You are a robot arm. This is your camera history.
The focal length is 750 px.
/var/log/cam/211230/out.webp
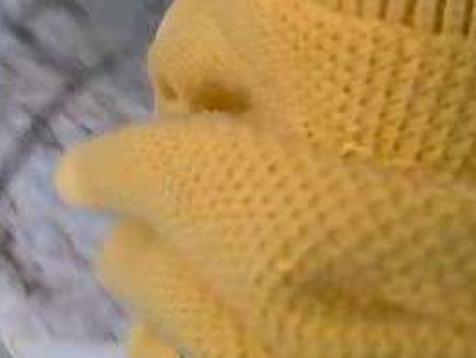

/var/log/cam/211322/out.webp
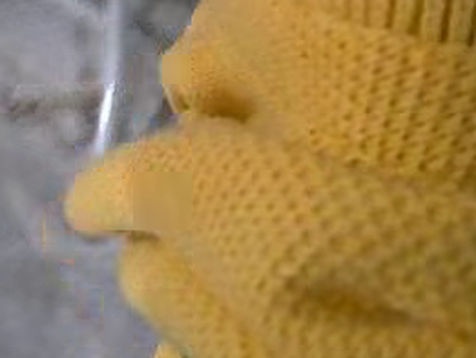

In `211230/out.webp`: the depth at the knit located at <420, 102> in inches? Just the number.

2.2

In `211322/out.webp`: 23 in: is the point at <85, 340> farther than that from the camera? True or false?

True

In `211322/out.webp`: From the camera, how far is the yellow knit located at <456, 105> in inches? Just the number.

2.2

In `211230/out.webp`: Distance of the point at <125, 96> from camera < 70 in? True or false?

True

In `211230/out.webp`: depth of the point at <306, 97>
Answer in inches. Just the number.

2.3

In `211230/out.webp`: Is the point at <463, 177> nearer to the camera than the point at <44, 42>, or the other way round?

point at <463, 177>

